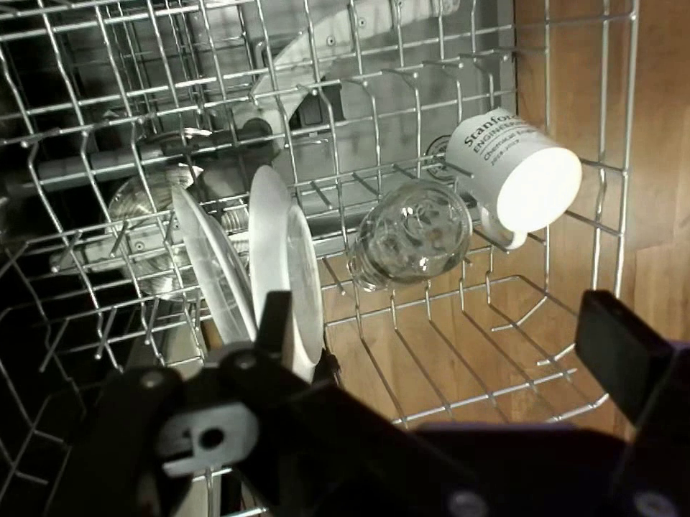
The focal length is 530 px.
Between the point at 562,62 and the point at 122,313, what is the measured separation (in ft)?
3.337

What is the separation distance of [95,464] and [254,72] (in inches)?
17.17

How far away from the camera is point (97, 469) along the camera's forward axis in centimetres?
8.4

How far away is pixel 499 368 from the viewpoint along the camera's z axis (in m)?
1.332

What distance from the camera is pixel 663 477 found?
7.4 centimetres

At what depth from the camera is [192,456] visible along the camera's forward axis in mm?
113

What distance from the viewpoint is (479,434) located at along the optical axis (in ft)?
0.315

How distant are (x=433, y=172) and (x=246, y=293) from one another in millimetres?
254

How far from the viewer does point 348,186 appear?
0.533m

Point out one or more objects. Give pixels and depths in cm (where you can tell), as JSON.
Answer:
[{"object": "white printed mug", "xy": [517, 169], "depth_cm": 42.7}, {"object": "clear glass", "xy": [413, 233]}]

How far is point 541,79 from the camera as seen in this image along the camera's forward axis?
1120mm

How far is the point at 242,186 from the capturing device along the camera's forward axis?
513 mm

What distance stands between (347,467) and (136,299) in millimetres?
483

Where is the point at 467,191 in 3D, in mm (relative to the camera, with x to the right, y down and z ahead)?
(110, -61, 477)

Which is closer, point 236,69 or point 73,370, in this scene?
point 73,370

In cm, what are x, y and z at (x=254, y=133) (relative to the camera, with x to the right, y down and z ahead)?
(-8.1, -11.3, 47.4)

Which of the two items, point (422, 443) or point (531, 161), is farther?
point (531, 161)
